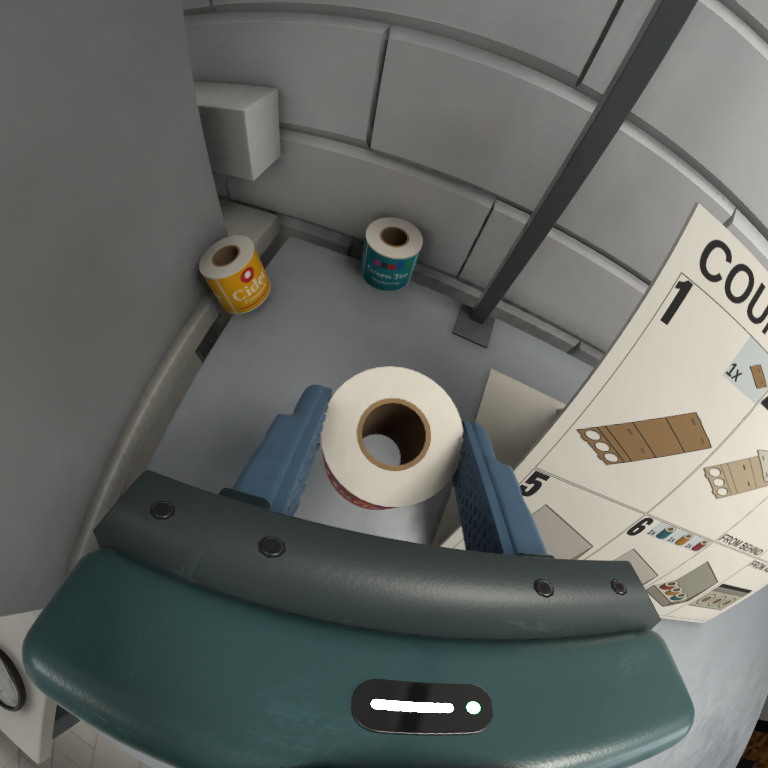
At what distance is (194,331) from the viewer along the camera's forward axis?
33.2cm

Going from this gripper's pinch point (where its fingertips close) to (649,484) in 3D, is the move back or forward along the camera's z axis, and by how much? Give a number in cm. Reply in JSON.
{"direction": "forward", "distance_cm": 2.7}

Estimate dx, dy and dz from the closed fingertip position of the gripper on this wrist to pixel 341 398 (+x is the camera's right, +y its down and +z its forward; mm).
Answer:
(-20, -11, -11)

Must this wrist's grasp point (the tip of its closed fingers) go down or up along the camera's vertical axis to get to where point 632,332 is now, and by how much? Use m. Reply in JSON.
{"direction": "up", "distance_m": 0.040}

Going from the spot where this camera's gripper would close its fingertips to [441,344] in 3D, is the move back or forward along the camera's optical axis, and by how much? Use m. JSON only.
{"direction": "forward", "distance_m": 0.208}

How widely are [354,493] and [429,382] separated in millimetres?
54

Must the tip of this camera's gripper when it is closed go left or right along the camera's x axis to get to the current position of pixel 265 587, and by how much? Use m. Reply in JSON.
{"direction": "left", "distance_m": 0.021}

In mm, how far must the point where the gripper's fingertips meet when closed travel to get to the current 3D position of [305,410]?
42

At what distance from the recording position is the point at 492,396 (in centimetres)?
34.4

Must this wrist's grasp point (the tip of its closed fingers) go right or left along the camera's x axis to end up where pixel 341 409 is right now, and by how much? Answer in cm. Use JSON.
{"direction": "left", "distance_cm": 2.0}

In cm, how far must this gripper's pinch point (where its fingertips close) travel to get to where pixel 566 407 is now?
9.0

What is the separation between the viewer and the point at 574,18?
120 mm

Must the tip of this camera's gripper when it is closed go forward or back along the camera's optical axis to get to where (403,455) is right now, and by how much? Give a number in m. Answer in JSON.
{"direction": "forward", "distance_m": 0.031}

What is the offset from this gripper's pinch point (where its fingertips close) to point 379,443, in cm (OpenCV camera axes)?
(-0.8, 3.5, 16.3)

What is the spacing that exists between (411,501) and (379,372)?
52 millimetres

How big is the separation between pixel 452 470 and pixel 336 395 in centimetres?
5.4

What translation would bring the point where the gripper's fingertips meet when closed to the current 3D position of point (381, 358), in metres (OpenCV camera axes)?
(-0.006, -0.041, 0.193)

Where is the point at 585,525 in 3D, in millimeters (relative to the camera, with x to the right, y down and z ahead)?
(139, 97, 212)

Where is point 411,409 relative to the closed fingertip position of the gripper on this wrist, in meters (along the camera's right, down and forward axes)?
(0.007, -0.007, -0.008)

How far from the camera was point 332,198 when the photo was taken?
34.8 centimetres
